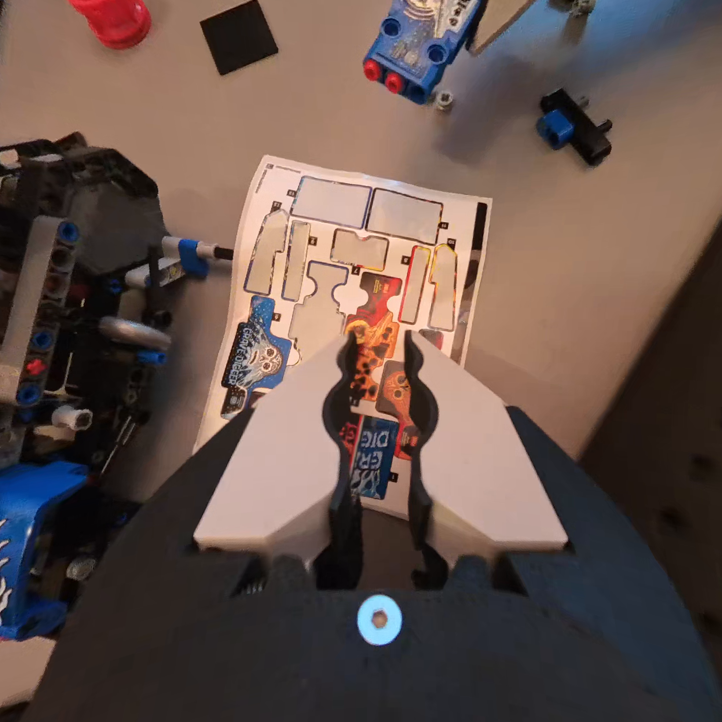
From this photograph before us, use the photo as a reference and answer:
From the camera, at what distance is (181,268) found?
16.6 centimetres

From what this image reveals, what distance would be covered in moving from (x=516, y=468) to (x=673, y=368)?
3.90 inches

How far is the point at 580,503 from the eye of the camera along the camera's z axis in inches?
2.58

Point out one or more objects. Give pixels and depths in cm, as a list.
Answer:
- black tile [239,36]: 19.1 cm
- blue panel [421,24]: 11.6 cm
- sticker sheet [362,280]: 16.0 cm
- truck [51,317]: 10.9 cm
- orange sticker [369,353]: 15.4 cm

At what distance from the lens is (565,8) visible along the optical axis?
0.174 meters

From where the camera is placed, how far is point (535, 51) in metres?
0.172

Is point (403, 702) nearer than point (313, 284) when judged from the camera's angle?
Yes

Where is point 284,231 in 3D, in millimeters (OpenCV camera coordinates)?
(-35, -59, 170)

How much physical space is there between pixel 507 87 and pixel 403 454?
0.179 metres

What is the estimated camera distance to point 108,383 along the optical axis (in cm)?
13.7

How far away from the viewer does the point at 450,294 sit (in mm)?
155

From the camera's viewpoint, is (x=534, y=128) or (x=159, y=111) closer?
(x=534, y=128)

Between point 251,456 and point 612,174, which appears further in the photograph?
point 612,174

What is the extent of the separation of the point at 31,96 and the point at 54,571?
0.763 feet

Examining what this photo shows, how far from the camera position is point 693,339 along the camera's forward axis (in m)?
0.125

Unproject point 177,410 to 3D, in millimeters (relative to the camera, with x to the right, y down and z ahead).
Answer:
(-80, 22, 160)

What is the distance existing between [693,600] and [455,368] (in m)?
0.108

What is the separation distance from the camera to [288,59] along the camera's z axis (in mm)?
187
